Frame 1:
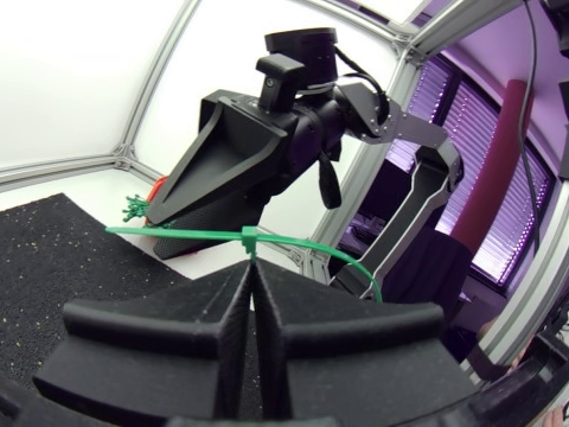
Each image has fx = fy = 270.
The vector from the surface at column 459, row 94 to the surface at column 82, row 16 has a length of 3090 millimeters.
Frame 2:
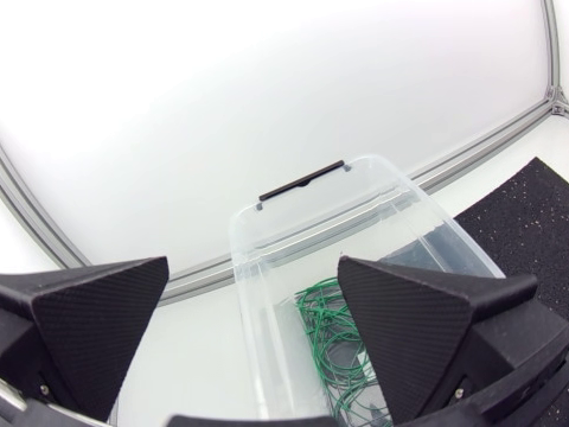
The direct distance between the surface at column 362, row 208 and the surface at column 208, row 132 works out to 284 millimeters.
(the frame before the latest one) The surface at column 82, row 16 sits 334 millimeters from the camera.
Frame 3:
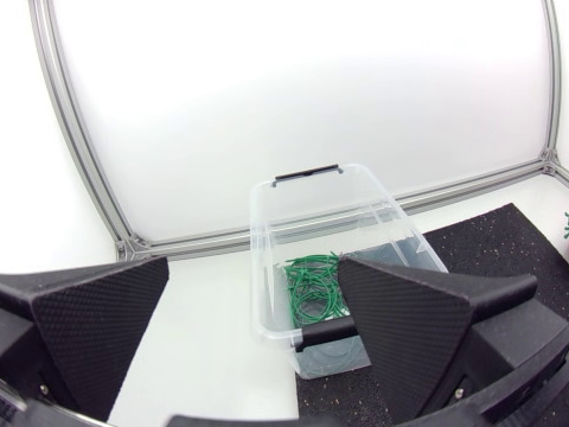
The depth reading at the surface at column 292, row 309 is 400 millimeters.
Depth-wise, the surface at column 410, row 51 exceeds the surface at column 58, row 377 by 394 millimeters.
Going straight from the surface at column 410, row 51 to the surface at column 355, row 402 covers 602 millimeters.
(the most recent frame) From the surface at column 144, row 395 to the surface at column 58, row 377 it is 420 millimeters.
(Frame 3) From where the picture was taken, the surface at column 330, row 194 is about 449 millimeters away.
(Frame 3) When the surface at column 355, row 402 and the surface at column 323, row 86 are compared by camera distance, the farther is the surface at column 323, row 86.
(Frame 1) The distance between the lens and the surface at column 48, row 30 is 276 millimeters.
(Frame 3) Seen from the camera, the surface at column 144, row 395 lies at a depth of 314 millimeters.
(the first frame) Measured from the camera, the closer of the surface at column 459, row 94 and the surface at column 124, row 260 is the surface at column 124, row 260.
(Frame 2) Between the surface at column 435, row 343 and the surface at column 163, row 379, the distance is 446 millimeters.
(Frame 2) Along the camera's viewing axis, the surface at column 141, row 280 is 79 millimeters out.
